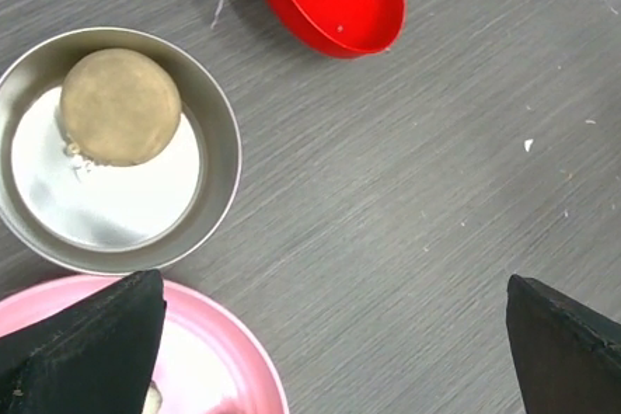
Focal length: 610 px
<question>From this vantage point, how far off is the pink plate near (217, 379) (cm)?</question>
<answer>Around 35.0 centimetres.</answer>
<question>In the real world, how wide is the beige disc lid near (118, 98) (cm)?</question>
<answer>Around 5.9 centimetres.</answer>
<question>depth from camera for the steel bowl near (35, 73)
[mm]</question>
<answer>Around 285 millimetres.</answer>
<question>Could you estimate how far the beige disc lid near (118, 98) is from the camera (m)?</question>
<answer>Around 0.297 metres.</answer>
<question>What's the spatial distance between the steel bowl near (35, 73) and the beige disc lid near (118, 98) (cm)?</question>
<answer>Around 3.8 centimetres.</answer>
